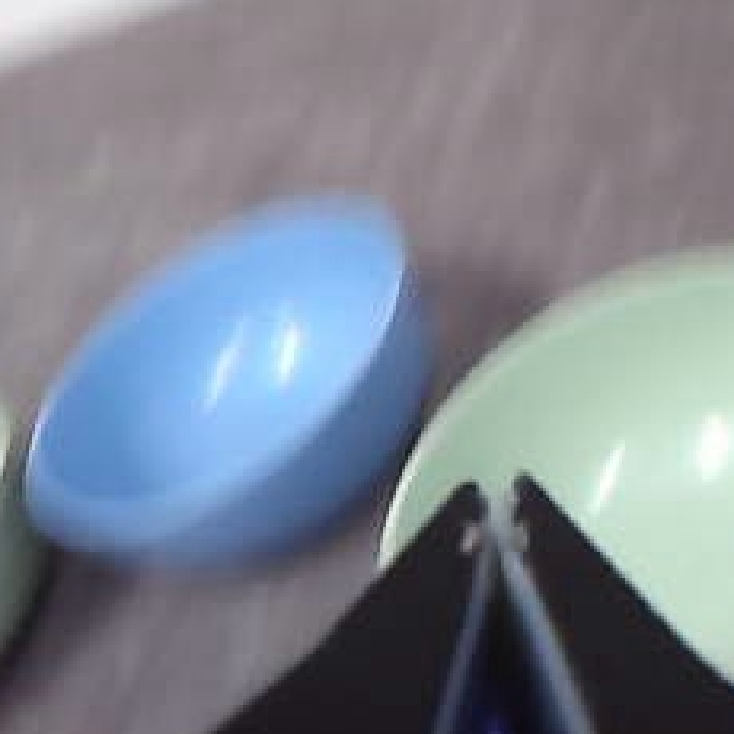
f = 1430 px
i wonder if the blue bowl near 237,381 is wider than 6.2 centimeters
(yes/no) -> Yes.
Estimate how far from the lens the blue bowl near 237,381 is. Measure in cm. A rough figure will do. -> 51 centimeters from the camera.
